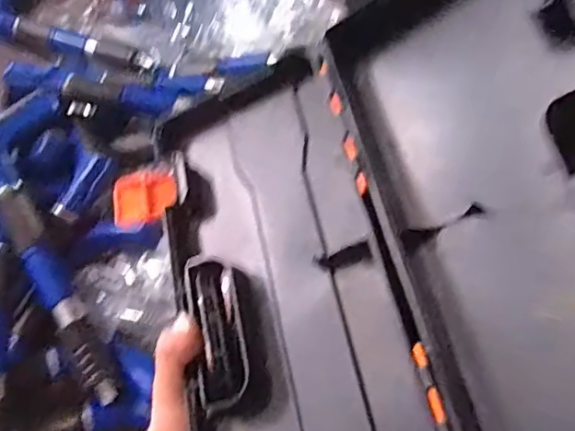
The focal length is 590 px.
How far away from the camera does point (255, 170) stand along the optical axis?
411 millimetres

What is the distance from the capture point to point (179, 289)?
0.380 m

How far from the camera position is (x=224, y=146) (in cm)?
42.8

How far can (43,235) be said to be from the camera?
21.85 inches

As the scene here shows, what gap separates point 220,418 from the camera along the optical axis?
357mm

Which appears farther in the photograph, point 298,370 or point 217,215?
point 217,215

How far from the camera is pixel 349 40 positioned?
1.318ft

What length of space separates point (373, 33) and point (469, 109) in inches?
6.28

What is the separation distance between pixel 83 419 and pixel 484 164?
0.425 m

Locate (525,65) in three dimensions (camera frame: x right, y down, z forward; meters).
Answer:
(0.192, -0.121, 0.480)

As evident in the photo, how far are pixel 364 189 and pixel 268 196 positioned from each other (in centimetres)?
8.1

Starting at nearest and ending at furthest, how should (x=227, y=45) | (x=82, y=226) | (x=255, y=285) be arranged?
1. (x=255, y=285)
2. (x=82, y=226)
3. (x=227, y=45)

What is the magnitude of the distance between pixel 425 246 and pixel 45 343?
0.424 metres

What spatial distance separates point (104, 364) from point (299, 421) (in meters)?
0.283

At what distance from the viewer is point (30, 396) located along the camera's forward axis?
565mm

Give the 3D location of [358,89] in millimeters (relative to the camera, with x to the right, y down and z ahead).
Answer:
(49, -88, 409)

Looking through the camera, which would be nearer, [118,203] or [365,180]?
[365,180]

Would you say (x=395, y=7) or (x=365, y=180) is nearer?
(x=365, y=180)

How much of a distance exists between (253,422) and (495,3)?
0.375m

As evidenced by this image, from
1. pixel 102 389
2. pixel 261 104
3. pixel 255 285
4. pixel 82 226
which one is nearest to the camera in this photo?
pixel 255 285

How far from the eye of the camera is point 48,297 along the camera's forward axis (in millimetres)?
560

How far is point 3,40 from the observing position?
2.615 feet

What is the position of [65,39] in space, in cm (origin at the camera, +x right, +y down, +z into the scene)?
(-28.8, -23.0, 74.6)
